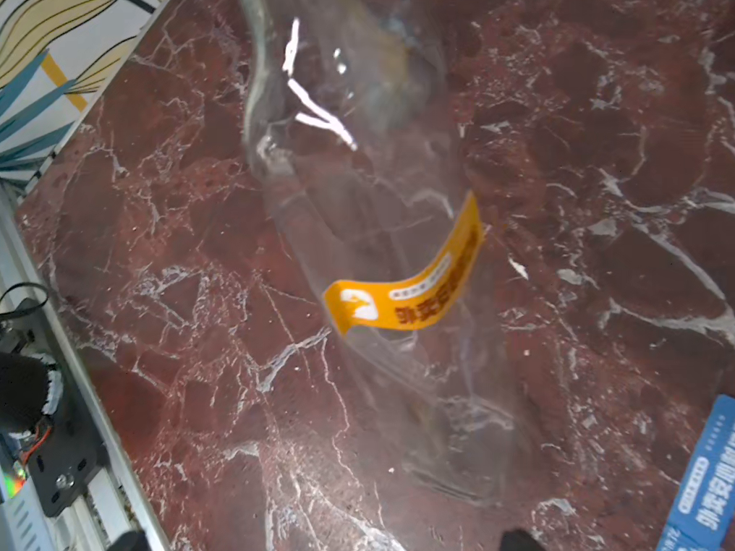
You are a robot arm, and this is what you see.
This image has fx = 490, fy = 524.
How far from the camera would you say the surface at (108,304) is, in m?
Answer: Roughly 0.432 meters.
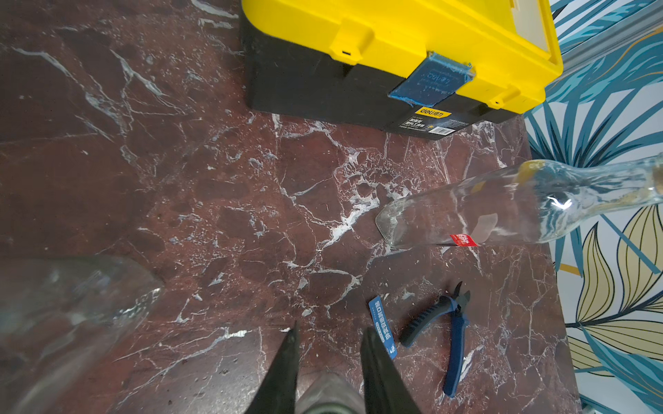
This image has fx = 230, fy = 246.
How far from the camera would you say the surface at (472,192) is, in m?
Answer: Roughly 0.223 meters.
